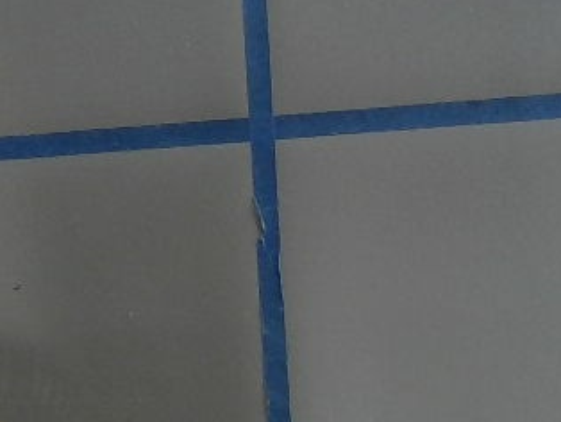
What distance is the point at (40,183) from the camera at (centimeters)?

about 35.7 cm

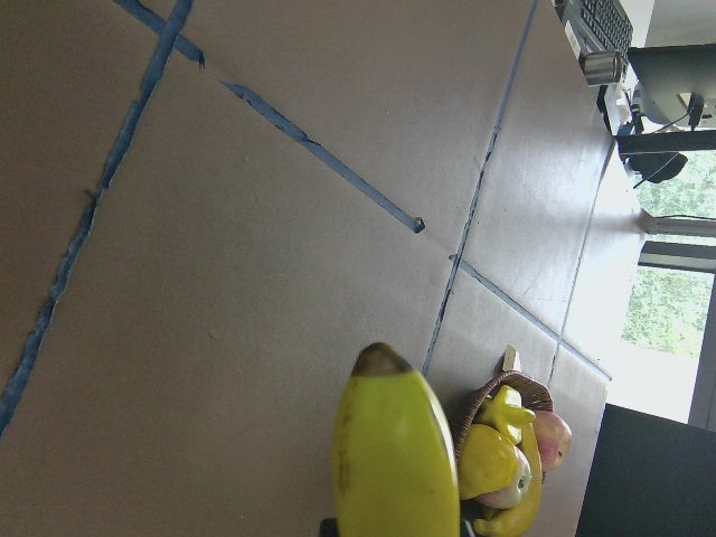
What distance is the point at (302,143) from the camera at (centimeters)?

about 40.6 cm

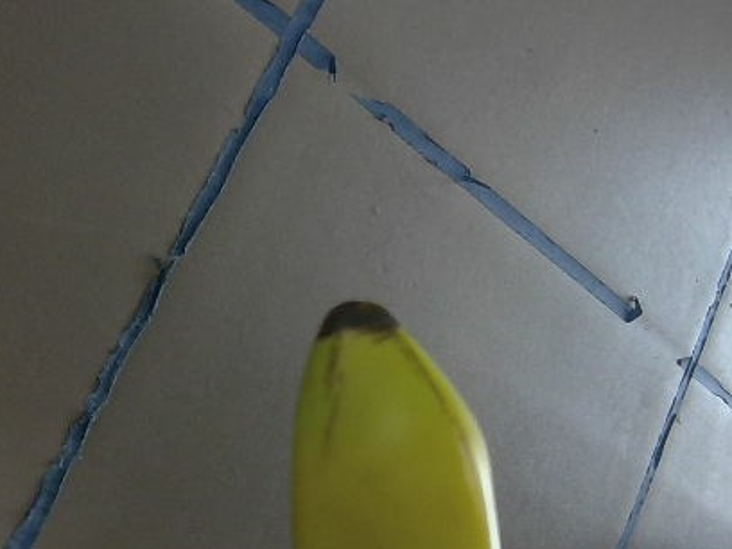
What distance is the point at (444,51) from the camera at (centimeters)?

about 39.6 cm

